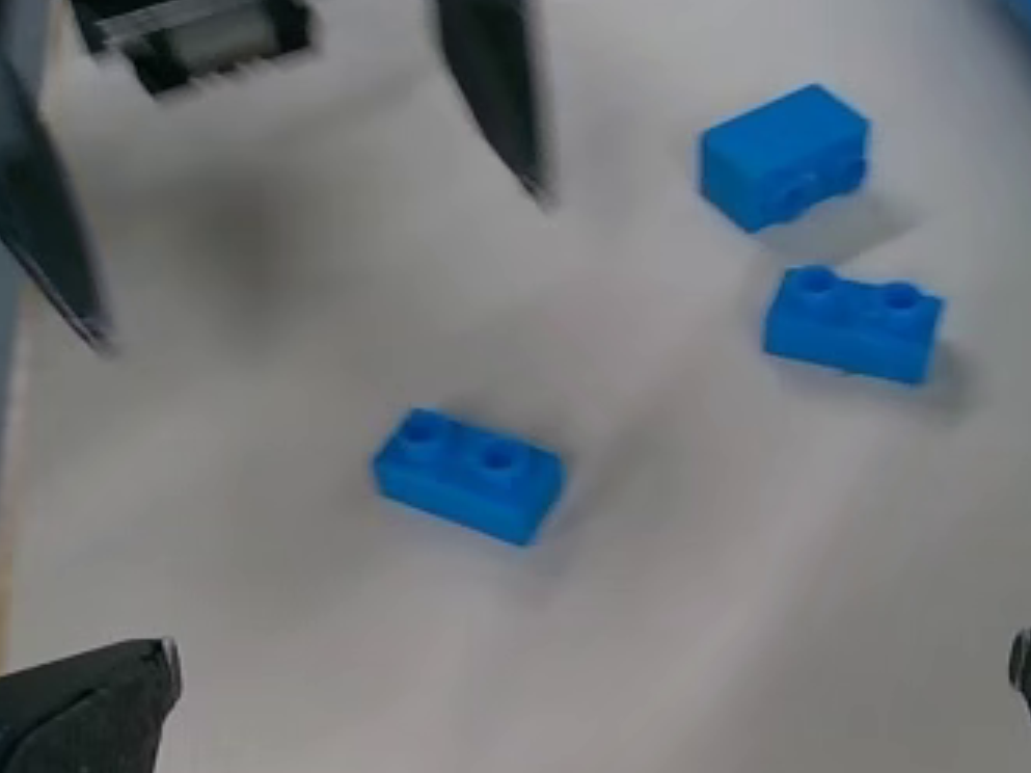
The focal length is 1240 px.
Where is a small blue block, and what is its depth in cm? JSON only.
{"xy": [792, 154], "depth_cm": 25.6}
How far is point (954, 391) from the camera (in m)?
0.233
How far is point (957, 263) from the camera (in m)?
0.252
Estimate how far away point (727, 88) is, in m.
0.293
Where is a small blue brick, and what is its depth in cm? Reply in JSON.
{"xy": [826, 319], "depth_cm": 23.4}
